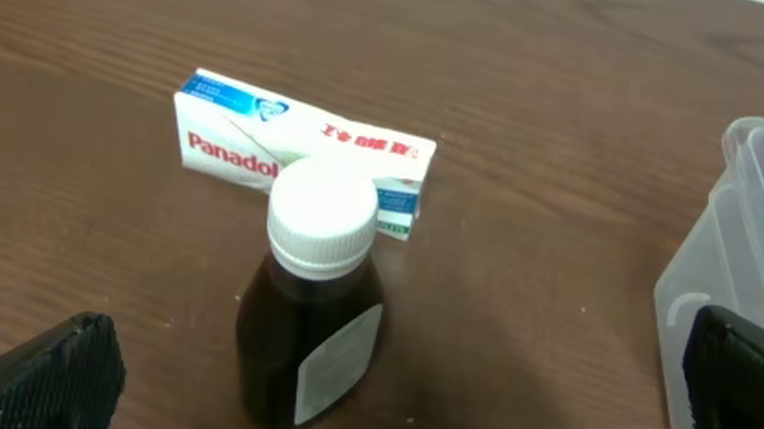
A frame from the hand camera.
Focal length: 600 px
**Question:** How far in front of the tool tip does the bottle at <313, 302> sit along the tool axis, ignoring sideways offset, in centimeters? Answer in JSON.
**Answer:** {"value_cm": 6.1}

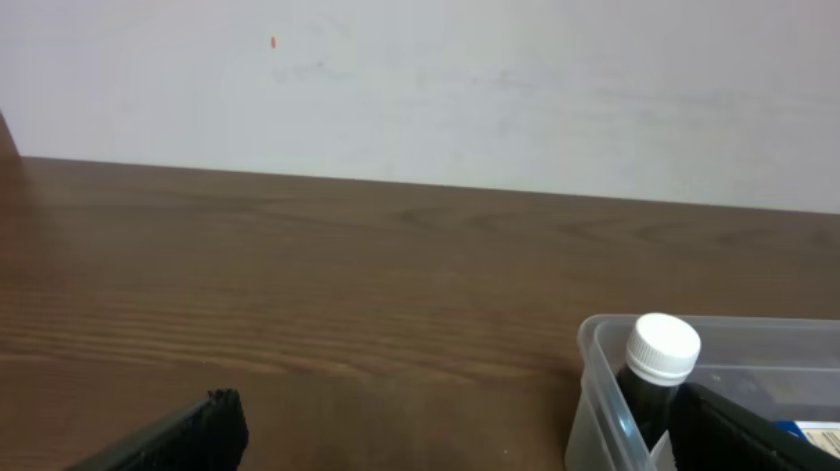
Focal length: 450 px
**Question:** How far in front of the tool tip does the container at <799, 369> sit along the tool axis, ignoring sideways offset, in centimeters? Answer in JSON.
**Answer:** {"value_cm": 14.1}

